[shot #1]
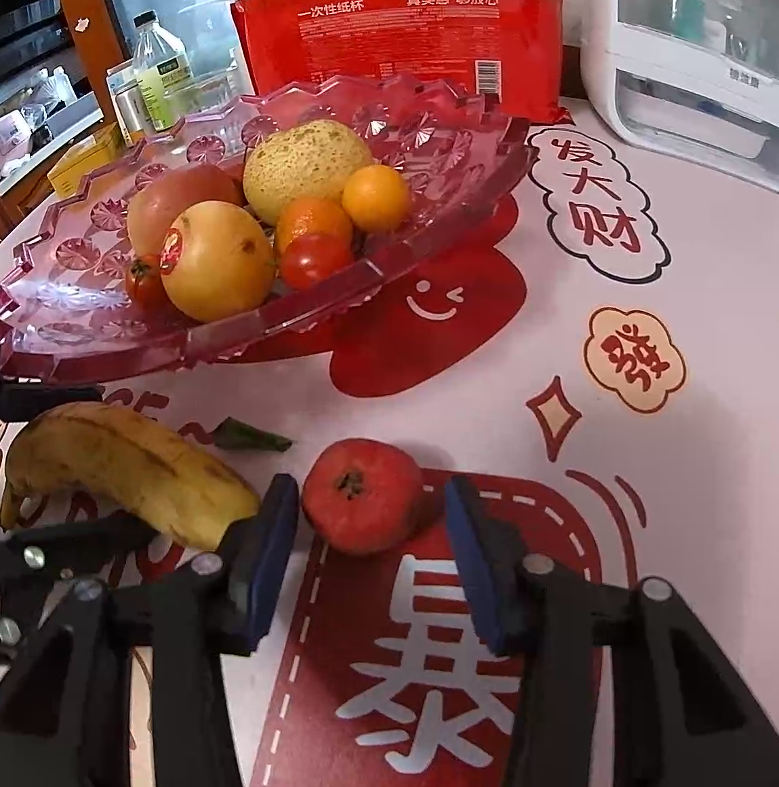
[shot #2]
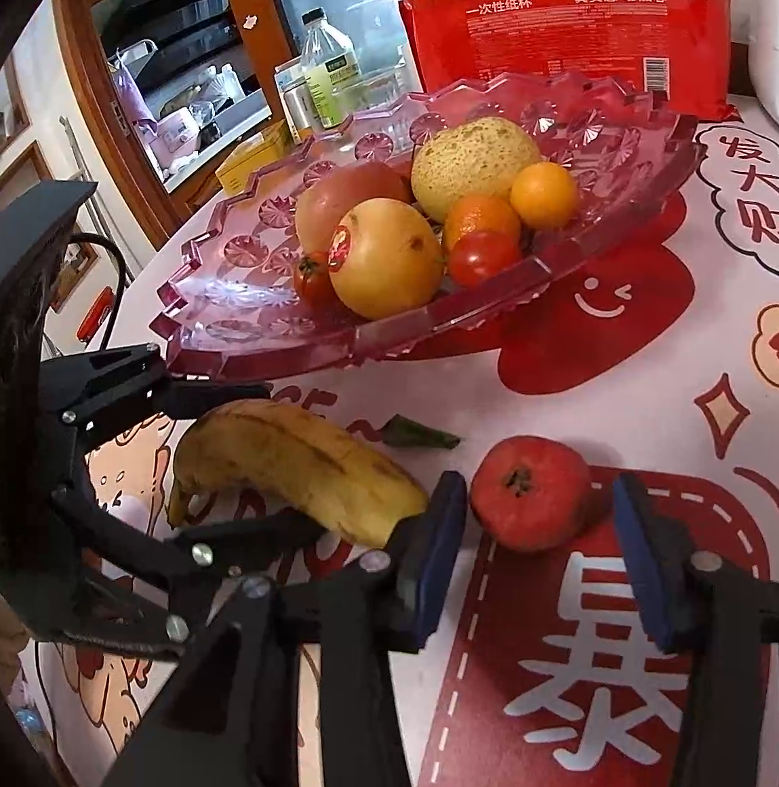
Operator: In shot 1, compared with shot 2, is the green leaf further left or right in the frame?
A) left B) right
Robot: A
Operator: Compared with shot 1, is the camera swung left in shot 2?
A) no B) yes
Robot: B
